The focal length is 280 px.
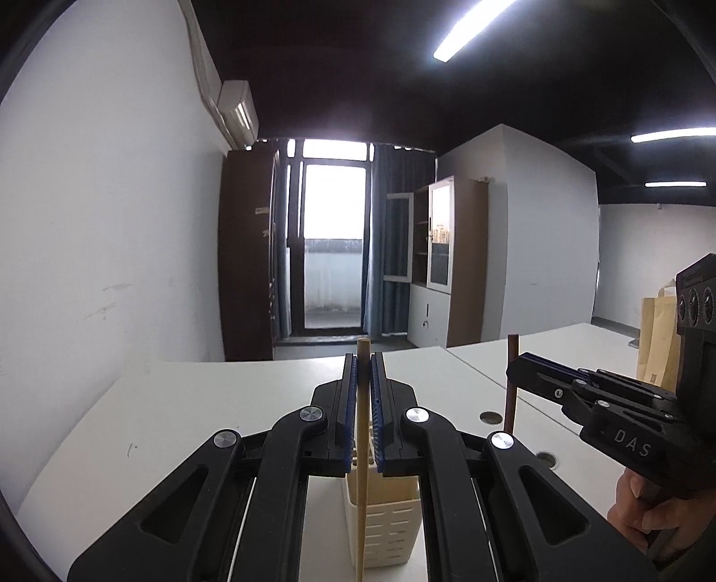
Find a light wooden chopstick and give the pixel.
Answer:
(361, 502)

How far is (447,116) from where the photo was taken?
241.2cm

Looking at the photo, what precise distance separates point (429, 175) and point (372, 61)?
1682mm

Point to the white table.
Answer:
(202, 403)

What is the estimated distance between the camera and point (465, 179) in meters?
2.147

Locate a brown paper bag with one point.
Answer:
(656,340)

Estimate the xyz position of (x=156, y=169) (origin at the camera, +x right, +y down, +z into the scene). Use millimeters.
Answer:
(-905, -550, 856)

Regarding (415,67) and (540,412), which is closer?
(540,412)

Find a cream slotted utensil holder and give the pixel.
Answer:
(389,533)

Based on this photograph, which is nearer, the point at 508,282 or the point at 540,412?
the point at 540,412

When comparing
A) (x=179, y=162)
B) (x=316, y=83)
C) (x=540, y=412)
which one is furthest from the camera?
(x=316, y=83)

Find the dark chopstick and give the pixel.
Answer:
[510,403]

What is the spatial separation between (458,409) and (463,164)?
268.8cm

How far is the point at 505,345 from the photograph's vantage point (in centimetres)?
100.6

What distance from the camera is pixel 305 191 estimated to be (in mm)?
3085

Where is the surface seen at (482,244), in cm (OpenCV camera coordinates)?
(107.7, -45.3, 227.8)

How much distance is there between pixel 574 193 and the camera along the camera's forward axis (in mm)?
2128

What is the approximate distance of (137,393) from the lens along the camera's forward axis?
1.743 ft

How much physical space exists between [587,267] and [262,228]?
10.992 ft

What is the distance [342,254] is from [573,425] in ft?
10.049

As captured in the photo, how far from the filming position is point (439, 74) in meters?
1.769

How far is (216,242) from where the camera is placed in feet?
6.284
